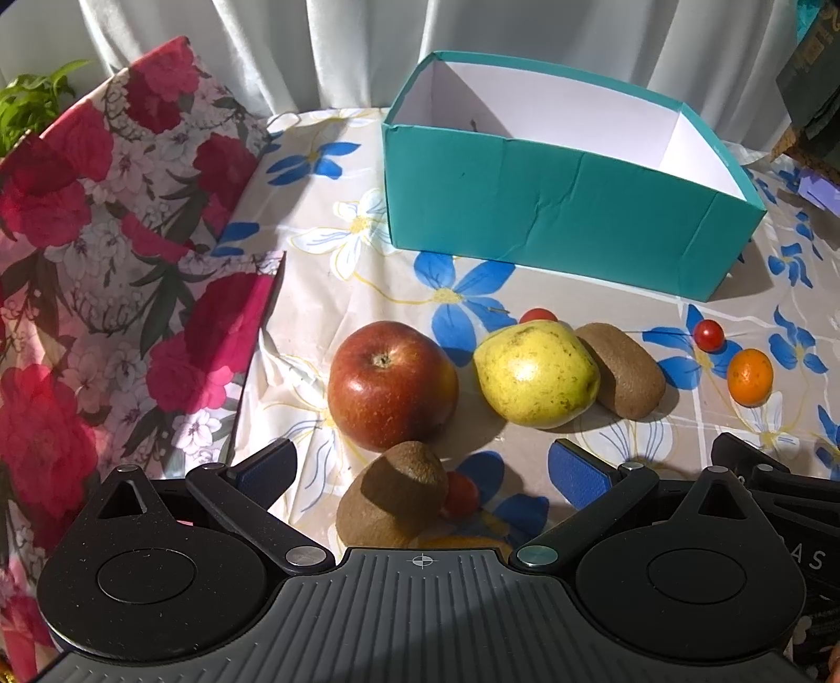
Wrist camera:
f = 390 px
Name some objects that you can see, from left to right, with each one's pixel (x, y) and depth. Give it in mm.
- red apple: [390, 384]; 184 mm
- brown kiwi: [399, 494]; 163 mm
- red cherry tomato: [462, 500]; 187 mm
- teal cardboard box: [517, 161]; 221 mm
- red cherry tomato: [536, 313]; 249 mm
- yellow green pear: [538, 374]; 188 mm
- brown kiwi: [632, 384]; 205 mm
- red cherry tomato: [708, 335]; 243 mm

